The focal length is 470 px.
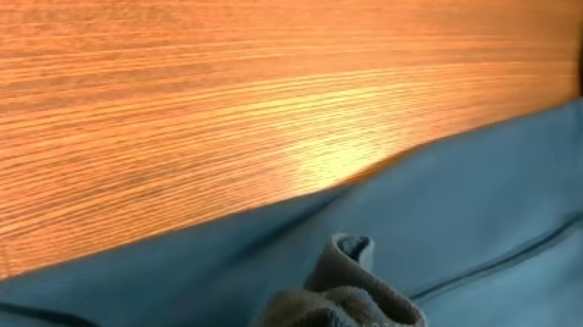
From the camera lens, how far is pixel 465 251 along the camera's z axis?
331 mm

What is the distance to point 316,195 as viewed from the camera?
0.280 m

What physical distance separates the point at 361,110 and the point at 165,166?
0.137 m

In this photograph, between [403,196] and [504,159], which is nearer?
[403,196]

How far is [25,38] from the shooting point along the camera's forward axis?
21.8 cm

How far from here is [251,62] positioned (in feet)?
0.904

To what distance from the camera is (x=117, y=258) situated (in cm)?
21.4

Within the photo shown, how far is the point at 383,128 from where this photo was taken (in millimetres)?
321

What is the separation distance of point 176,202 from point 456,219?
0.668ft

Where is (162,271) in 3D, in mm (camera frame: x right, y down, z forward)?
(-59, 50, 222)

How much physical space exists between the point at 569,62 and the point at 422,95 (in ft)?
0.859

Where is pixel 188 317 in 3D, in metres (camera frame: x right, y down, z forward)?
(-0.048, 0.072, 0.221)

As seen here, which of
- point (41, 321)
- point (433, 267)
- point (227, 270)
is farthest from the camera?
point (433, 267)

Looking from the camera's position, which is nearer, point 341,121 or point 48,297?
point 48,297

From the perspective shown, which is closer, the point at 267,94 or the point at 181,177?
the point at 181,177

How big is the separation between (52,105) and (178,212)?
0.071 m

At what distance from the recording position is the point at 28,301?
19.3 cm

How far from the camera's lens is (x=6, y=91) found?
8.26 inches

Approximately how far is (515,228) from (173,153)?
279 millimetres

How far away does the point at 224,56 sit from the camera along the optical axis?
10.53 inches

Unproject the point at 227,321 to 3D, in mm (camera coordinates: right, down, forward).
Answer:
(-31, 77, 227)

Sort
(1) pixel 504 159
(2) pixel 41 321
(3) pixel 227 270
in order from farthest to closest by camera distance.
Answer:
(1) pixel 504 159, (3) pixel 227 270, (2) pixel 41 321

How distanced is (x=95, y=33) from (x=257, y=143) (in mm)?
94
